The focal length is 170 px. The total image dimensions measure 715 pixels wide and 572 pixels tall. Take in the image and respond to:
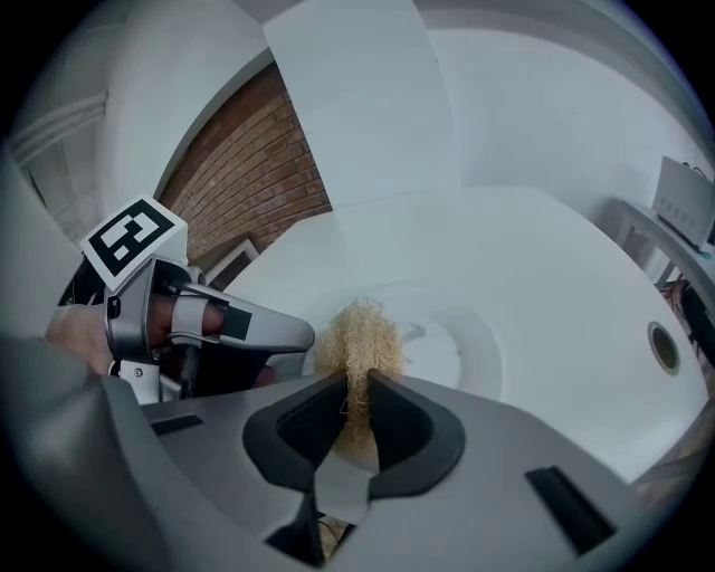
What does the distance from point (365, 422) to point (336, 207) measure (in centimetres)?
56.1

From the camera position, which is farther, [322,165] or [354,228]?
[322,165]

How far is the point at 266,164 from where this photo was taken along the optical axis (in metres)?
0.62

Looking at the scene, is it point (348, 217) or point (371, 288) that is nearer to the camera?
point (371, 288)

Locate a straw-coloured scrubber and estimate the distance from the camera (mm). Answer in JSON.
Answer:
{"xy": [359, 332], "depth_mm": 113}

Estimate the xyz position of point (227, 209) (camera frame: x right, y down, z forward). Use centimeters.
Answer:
(-80.3, -47.6, 82.7)

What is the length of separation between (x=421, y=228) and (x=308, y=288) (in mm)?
216

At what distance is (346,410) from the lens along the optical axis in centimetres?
9.7

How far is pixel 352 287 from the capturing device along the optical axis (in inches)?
8.55

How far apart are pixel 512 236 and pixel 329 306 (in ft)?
0.93

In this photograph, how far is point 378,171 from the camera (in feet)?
1.38

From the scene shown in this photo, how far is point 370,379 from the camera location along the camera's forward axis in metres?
0.10

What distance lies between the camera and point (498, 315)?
0.13m

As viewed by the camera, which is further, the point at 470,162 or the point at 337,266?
the point at 470,162

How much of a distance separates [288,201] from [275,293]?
670mm

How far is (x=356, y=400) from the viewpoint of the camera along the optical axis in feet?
0.32

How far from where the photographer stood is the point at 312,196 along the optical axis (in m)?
0.70

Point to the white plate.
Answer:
[444, 349]

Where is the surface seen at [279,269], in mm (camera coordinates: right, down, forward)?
(-159, -35, 321)
